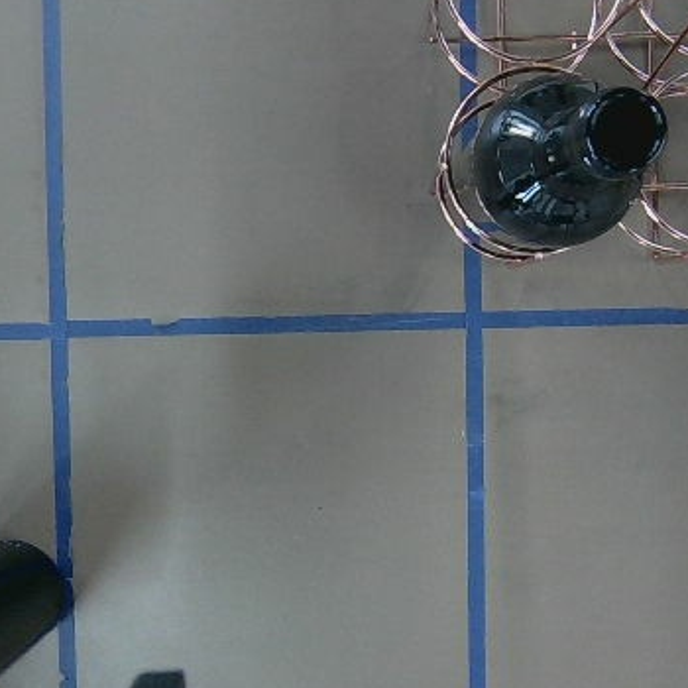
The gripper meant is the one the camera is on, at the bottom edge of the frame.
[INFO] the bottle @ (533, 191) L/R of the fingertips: right
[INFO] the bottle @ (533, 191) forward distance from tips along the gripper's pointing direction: 213 millimetres
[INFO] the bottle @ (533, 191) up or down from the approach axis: up
